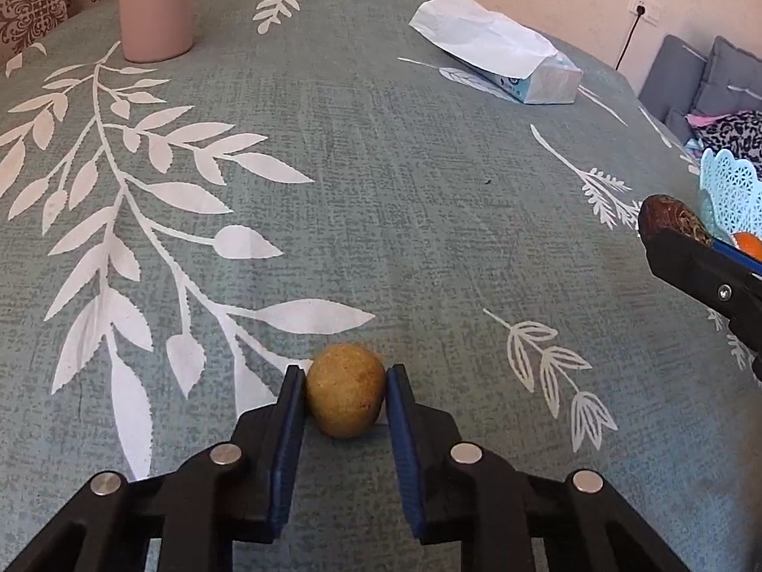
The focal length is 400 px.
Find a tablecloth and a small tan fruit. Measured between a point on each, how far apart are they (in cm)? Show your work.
Tablecloth: at (350, 170), depth ≈ 21.0 cm
Small tan fruit: at (347, 400), depth ≈ 11.1 cm
Difference across the image ≈ 9.1 cm
Depth difference = 21.0 − 11.1 = 9.9 cm
Straight-line distance = √(difference across the image² + depth difference²) = √(9.1² + 9.9²) = 13.4 cm
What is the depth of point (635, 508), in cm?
10.9
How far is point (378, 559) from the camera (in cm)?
9.6
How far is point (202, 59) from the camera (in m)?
0.276
